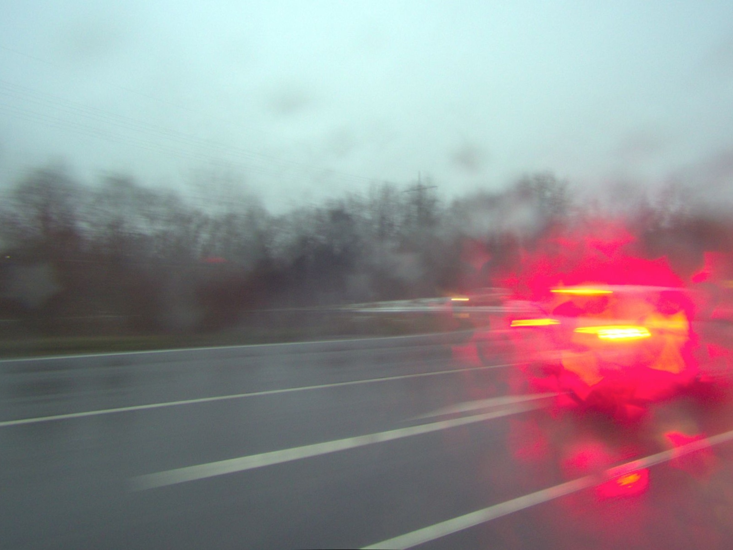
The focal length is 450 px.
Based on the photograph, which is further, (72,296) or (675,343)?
(72,296)

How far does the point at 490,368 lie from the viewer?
20.9 feet

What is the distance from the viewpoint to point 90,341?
351 inches

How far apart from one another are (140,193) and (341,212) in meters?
25.9

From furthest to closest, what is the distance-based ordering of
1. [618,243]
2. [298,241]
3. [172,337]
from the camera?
[618,243] → [298,241] → [172,337]

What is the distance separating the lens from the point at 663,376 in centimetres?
575

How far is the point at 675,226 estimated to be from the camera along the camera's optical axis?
4272cm

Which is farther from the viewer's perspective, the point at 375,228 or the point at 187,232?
the point at 375,228

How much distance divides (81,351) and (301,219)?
4176 centimetres

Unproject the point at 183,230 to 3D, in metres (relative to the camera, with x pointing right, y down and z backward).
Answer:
(-10.02, -2.35, -24.42)

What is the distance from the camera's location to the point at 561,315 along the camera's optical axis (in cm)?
591

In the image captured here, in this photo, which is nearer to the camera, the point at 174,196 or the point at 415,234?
the point at 174,196

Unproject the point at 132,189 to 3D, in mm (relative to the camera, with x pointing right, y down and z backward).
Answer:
(-11330, -3988, -21501)

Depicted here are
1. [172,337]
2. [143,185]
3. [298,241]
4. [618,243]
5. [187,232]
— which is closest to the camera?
[172,337]

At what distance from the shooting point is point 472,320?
15900 mm

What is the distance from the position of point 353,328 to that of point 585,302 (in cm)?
748

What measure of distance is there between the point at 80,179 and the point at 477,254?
158ft

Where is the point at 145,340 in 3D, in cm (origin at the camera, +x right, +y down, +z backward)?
(-461, 132, -925)

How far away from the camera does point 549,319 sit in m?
6.05

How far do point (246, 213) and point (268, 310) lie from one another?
35.5 ft

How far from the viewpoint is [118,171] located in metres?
21.6

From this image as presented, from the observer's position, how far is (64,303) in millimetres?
13213

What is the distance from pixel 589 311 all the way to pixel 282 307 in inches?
441
